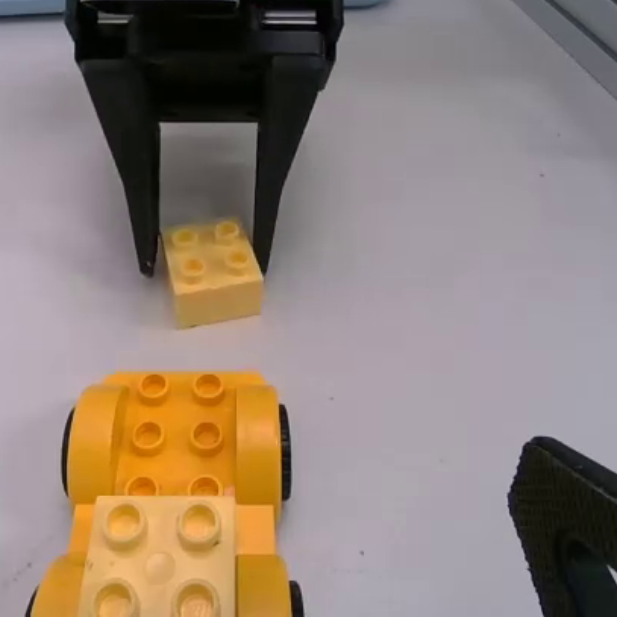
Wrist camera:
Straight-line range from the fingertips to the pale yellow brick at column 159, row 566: 4.4 cm.
